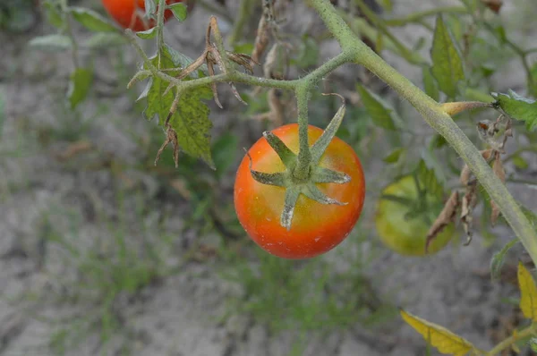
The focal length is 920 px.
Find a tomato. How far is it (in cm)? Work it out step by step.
Position in the image: (308, 211)
Edges: (236, 207), (363, 190)
Apparent size = √((363 − 236)² + (207 − 190)²) = 128 px
Real size ≈ 6.0 cm
Distance = focal length × real size / apparent size = 920 × 6.0 / 128 = 43.1 cm
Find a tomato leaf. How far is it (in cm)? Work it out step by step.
Position in the image: (184, 114)
Edges: (150, 59), (214, 166)
Apparent size = √((214 − 150)² + (166 − 59)²) = 125 px
Real size ≈ 6.2 cm
Distance = focal length × real size / apparent size = 920 × 6.2 / 125 = 45.6 cm
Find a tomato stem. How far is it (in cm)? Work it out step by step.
Position in the image: (302, 135)
Edges: (302, 85), (302, 181)
Apparent size = 181 − 85 = 96 px
Real size ≈ 4.2 cm
Distance = focal length × real size / apparent size = 920 × 4.2 / 96 = 40.2 cm
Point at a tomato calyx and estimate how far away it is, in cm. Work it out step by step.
Position in the image: (302, 175)
Edges: (280, 224), (344, 102)
Apparent size = √((344 − 280)² + (224 − 102)²) = 138 px
Real size ≈ 6.2 cm
Distance = focal length × real size / apparent size = 920 × 6.2 / 138 = 41.3 cm
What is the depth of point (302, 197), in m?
0.42
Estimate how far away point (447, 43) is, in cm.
48.9
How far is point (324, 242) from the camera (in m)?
0.42
